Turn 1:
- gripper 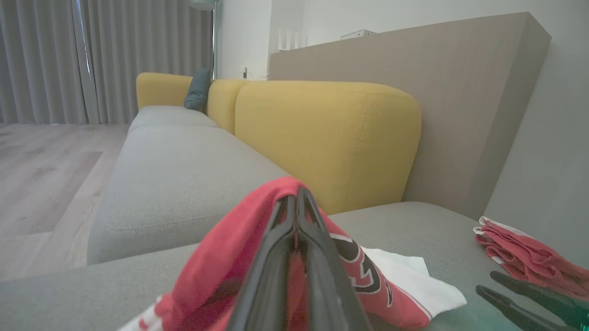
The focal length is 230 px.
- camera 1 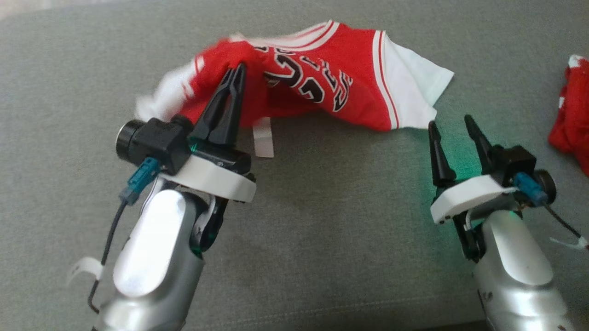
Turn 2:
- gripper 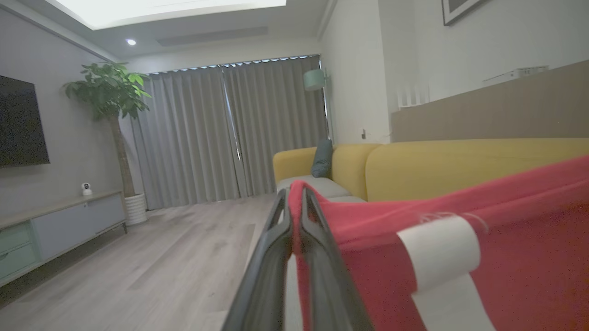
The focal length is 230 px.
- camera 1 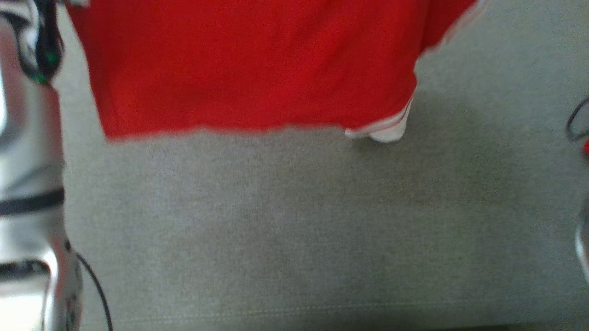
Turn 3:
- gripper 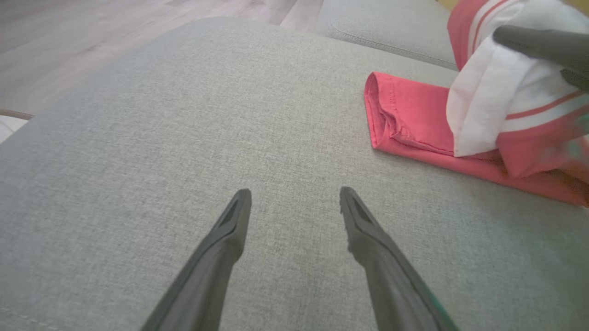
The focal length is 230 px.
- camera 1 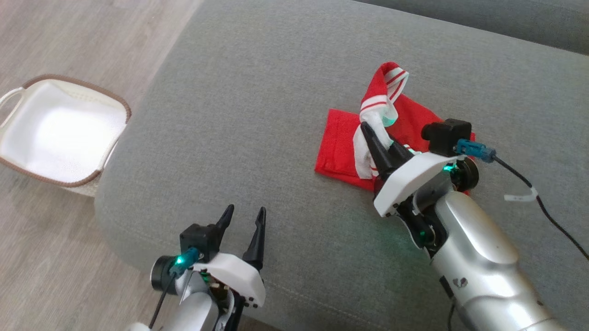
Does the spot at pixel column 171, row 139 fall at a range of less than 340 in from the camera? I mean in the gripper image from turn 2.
yes

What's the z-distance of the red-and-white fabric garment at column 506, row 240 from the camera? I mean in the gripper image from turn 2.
5.0 in

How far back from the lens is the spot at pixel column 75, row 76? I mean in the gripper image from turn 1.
100.4 in

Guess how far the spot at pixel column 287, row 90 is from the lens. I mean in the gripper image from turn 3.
9.1 in

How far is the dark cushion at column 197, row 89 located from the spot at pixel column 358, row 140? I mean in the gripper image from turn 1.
79.2 in

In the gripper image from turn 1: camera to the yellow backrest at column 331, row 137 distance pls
26.8 in

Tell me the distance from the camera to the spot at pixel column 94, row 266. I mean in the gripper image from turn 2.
67.2 in

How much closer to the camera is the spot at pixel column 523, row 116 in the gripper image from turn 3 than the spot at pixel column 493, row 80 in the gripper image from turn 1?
16.9 in

